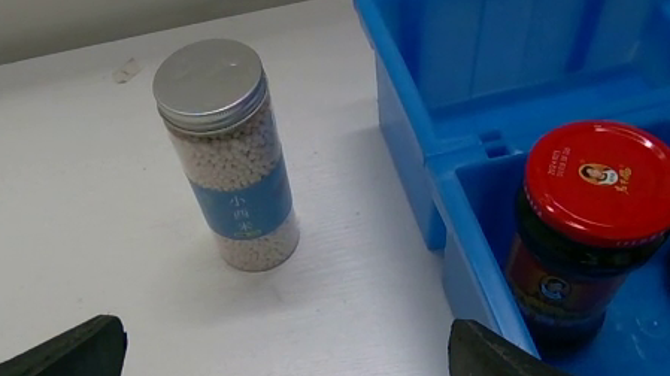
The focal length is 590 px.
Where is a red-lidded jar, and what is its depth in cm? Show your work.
Location: (605, 193)
Edge pixels: (523, 186), (633, 268)
Size in pixels = sqrt((633 - 523)**2 + (268 - 186)**2) = 137 px
Physical size ~ 5.8 cm
Depth = focal length * physical size / size in pixels = 590 * 5.8 / 137 = 25.0 cm
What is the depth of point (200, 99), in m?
0.290
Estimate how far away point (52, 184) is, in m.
0.477
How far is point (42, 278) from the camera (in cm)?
42.8
